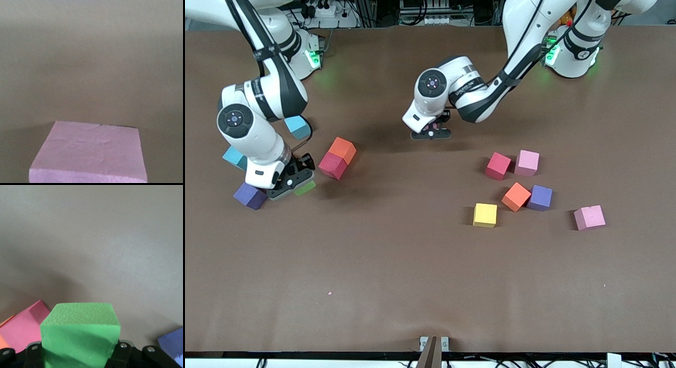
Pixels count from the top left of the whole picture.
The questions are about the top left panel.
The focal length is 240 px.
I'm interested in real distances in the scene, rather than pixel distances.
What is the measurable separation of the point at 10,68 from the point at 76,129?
0.058m

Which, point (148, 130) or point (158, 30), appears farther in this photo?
point (148, 130)

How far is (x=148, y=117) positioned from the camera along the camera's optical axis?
0.168 metres

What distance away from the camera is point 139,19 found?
14.4 cm

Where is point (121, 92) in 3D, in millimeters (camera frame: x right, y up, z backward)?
(20, -1, -162)

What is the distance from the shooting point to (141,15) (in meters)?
0.143

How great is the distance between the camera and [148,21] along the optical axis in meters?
0.144

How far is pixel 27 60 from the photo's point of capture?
0.506 feet

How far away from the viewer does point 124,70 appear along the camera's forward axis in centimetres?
15.6

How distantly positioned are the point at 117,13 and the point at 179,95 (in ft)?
0.226

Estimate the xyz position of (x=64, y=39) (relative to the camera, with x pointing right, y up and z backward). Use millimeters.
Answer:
(-17, 32, -149)

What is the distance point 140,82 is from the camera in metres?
0.159

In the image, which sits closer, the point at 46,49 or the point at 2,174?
the point at 46,49

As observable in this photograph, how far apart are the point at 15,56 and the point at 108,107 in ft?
0.226

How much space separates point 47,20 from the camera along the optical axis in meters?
0.145

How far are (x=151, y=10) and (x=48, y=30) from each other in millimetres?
63

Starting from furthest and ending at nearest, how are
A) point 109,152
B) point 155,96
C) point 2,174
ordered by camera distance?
point 2,174 > point 155,96 > point 109,152
